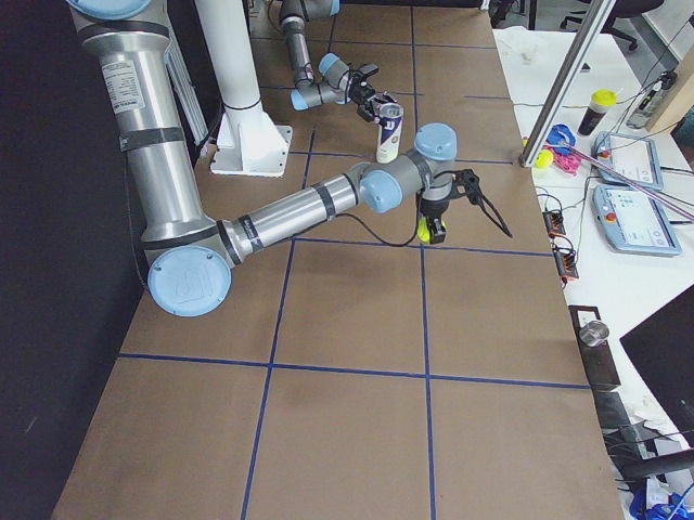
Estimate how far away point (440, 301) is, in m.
1.132
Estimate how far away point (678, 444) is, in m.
0.976
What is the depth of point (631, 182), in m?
1.471
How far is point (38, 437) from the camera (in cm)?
91.1
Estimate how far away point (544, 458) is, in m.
0.901
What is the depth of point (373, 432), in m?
0.930
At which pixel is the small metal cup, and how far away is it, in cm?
(594, 333), 108.5 cm
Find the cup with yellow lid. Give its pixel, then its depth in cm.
(601, 100), 156.1 cm
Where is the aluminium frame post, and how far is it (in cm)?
(593, 17), 102.1 cm
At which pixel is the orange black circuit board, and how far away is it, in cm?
(553, 219), 137.9 cm
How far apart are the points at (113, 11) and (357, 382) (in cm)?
86.1
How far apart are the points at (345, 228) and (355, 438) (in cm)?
62.3
